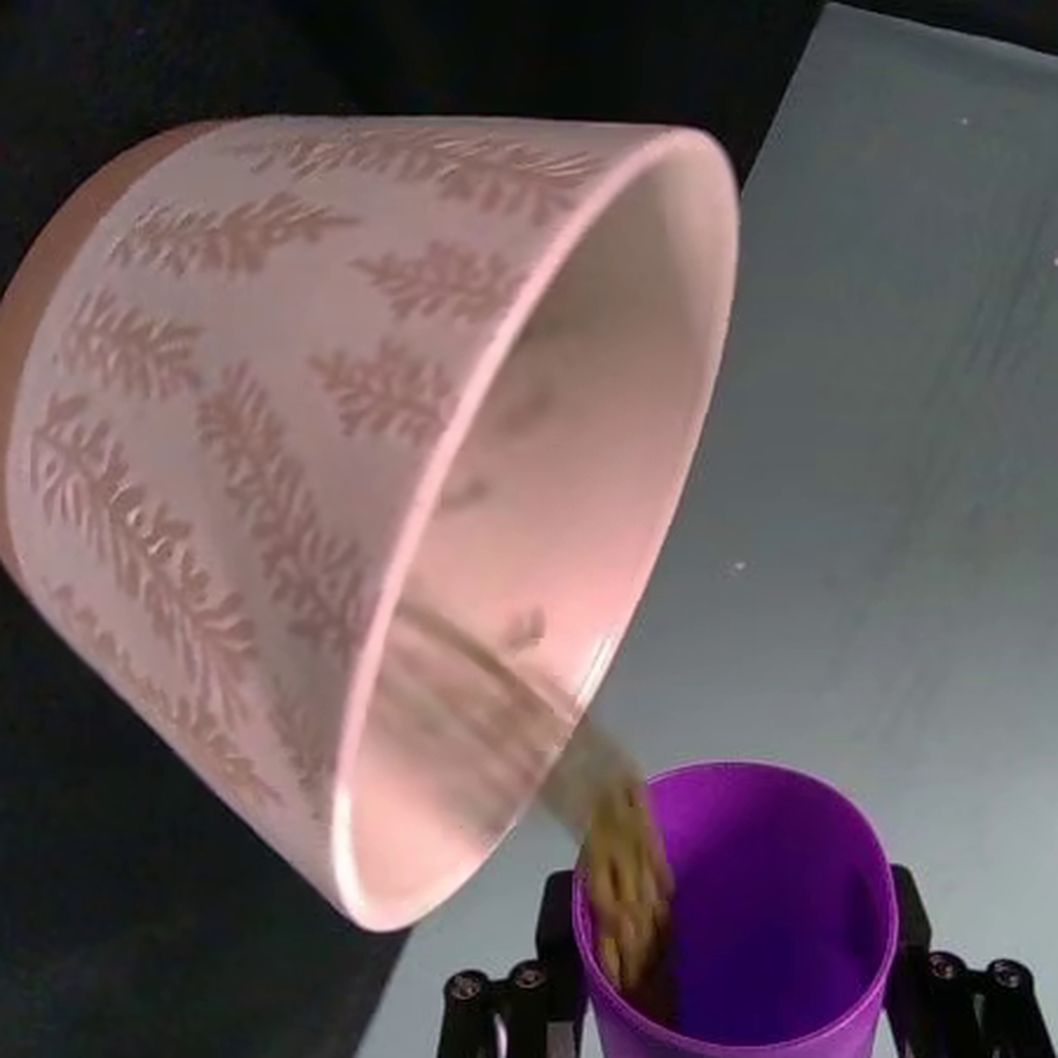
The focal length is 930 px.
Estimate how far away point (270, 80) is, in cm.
15.6
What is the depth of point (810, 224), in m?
0.750
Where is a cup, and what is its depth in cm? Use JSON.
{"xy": [320, 374], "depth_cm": 10.4}
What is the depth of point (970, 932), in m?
0.669
